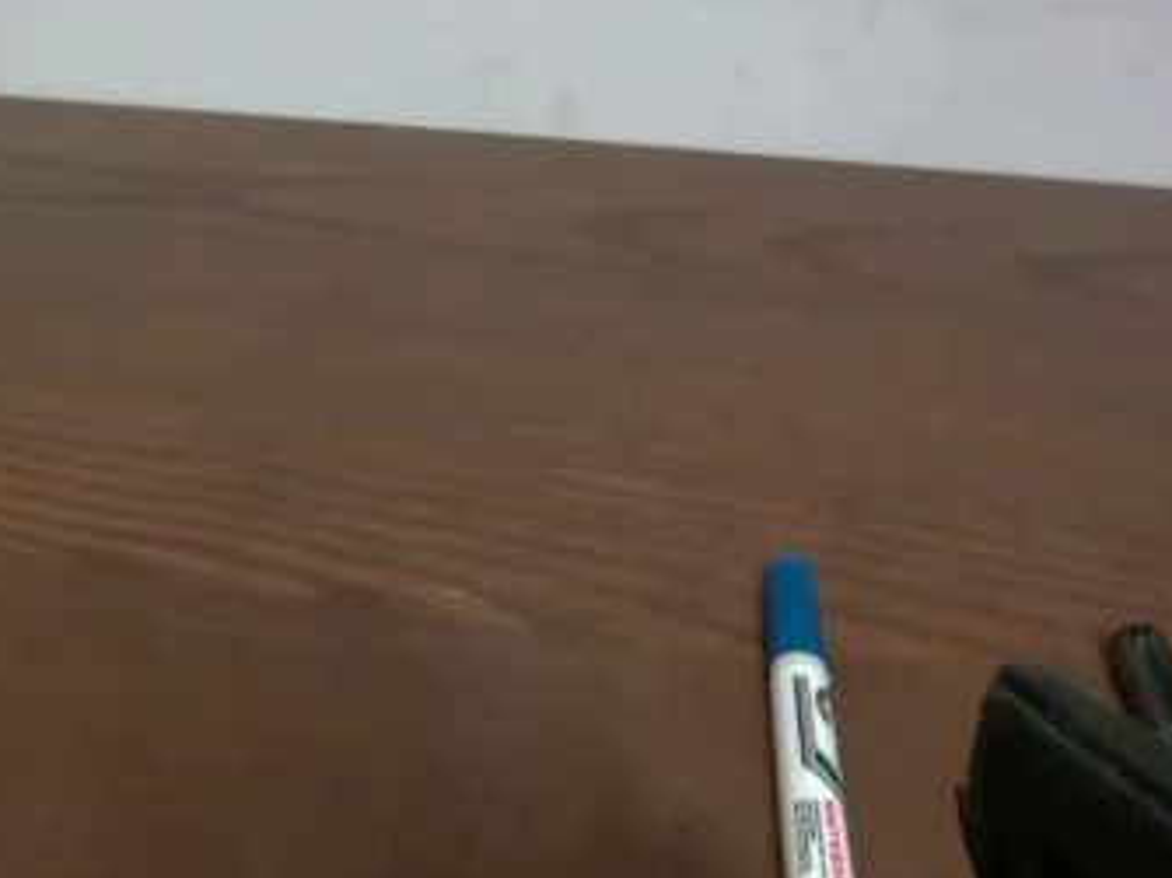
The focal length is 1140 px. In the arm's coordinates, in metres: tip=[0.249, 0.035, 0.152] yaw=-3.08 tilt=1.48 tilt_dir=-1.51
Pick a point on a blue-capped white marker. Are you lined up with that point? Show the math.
Blue-capped white marker: at (813, 788)
Going straight down, the gripper lands: below the image
Gap right in the image ~ 0.088 m
Gap up in the image ~ 0.103 m
Image right, in the arm's axes = (cos(yaw), sin(yaw)) = (cos(-3.08), sin(-3.08)) = (-0.998, -0.062)
Image up, in the arm's axes = (-sin(yaw), cos(yaw)) = (0.062, -0.998)
Move = gap right * image right + gap up * image up = 0.088 * (-0.998, -0.062) + 0.103 * (0.062, -0.998) = (-0.081, -0.108) m
New position = tip + move = (0.249, 0.035) + (-0.081, -0.108) = (0.168, -0.073) m
Distance to move = sqrt((-0.081)**2 + (-0.108)**2) = 0.135 m
Lined up (within 0.02 m)? 0.135 >= 0.02, so no
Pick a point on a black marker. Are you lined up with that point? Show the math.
Black marker: at (1138, 652)
Going straight down, the gripper lands: below the image
Gap right in the image ~ 0.191 m
Gap up in the image ~ 0.150 m
Image right, in the arm's axes = (cos(yaw), sin(yaw)) = (cos(-3.08), sin(-3.08)) = (-0.998, -0.062)
Image up, in the arm's axes = (-sin(yaw), cos(yaw)) = (0.062, -0.998)
Move = gap right * image right + gap up * image up = 0.191 * (-0.998, -0.062) + 0.150 * (0.062, -0.998) = (-0.181, -0.162) m
New position = tip + move = (0.249, 0.035) + (-0.181, -0.162) = (0.068, -0.127) m
Distance to move = sqrt((-0.181)**2 + (-0.162)**2) = 0.243 m
Lined up (within 0.02 m)? 0.243 >= 0.02, so no
